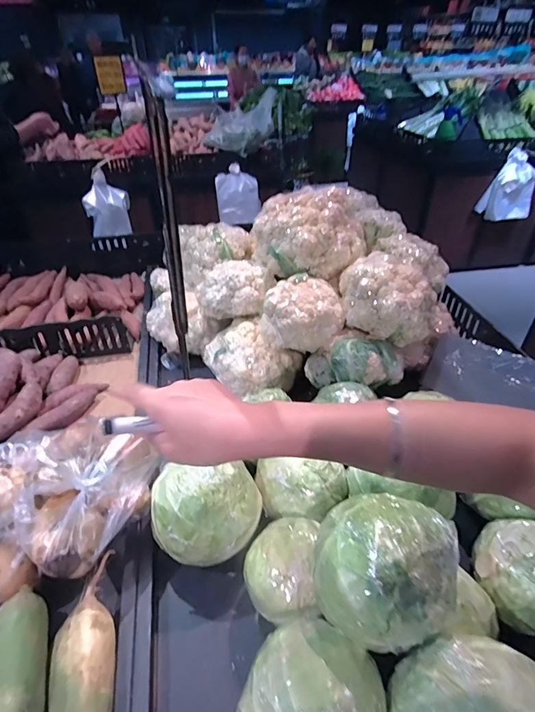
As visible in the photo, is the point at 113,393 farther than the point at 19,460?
Yes

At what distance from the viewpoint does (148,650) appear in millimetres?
519

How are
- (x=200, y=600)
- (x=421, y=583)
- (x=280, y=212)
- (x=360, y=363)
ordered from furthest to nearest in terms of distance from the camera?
1. (x=280, y=212)
2. (x=360, y=363)
3. (x=200, y=600)
4. (x=421, y=583)

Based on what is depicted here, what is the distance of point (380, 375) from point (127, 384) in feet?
1.96

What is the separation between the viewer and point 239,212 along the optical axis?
96.27 inches

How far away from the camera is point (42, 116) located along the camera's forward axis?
2252 millimetres

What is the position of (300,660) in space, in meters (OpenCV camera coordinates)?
(0.034, 0.314, 0.409)

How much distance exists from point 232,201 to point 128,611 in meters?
2.25

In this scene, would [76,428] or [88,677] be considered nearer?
[88,677]

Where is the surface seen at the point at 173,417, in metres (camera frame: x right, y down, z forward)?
(-0.080, 0.052, 0.338)

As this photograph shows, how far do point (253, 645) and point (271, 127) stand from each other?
2520mm

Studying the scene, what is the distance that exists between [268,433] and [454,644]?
30.9 centimetres

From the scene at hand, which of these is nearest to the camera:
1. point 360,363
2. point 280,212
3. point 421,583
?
point 421,583

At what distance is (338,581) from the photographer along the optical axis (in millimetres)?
406

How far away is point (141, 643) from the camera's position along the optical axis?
524mm

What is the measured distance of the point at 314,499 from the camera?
0.60 m

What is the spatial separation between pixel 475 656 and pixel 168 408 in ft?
1.27

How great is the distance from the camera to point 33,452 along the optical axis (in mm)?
646

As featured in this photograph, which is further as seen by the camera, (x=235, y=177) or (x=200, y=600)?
(x=235, y=177)

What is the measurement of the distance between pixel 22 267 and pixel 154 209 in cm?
82.1

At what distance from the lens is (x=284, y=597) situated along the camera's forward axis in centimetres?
49.6

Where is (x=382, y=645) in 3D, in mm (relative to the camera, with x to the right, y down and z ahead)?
(115, 290, 397)

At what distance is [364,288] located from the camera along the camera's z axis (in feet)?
2.54
